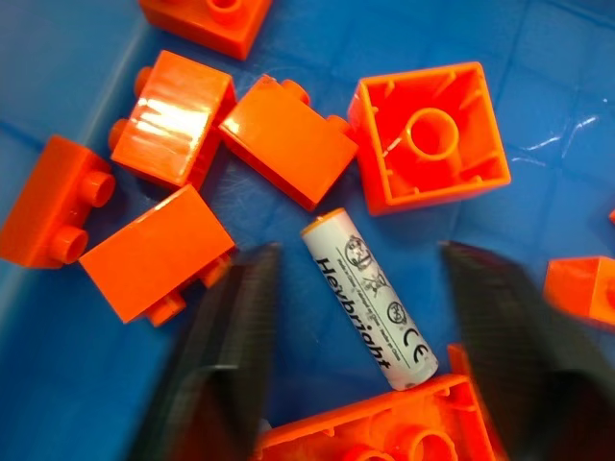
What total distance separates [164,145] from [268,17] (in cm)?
5.8

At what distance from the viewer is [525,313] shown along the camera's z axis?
0.067 meters

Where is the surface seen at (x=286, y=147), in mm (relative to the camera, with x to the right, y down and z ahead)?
(-4, -23, 104)

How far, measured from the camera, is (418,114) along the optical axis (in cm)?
10.1

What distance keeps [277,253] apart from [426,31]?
93 mm

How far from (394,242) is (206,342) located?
7.2cm

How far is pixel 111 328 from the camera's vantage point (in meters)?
0.105

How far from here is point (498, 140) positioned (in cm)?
10.0

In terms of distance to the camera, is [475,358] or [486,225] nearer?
[475,358]

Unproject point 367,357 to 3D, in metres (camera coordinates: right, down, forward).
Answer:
(0.019, 0.039, 0.114)

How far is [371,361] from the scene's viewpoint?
0.375 feet

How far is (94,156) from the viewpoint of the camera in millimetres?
97

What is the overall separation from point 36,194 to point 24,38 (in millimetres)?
52

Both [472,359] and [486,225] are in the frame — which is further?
[486,225]

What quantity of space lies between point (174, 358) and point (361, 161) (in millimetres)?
76

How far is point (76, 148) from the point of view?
0.094 meters

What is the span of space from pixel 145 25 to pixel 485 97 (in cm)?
10.1

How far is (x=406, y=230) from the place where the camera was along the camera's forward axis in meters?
0.119

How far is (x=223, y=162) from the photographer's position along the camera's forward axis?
4.54 inches

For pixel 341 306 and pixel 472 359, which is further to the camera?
pixel 341 306

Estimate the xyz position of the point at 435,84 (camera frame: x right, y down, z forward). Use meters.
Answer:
(0.036, -0.040, 0.104)
